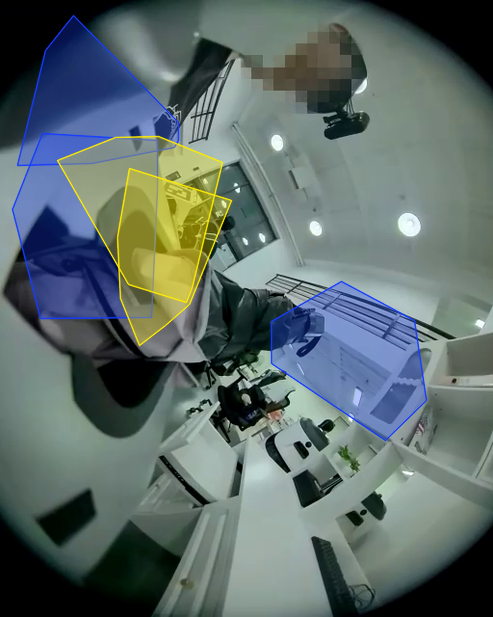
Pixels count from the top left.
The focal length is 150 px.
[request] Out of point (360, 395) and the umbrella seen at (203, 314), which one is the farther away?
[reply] Point (360, 395).
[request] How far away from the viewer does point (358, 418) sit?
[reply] ~56.9 cm.
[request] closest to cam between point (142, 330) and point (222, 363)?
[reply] Point (142, 330).
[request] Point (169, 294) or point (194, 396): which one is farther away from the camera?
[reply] Point (194, 396).
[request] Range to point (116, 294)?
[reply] ~7.0 cm.
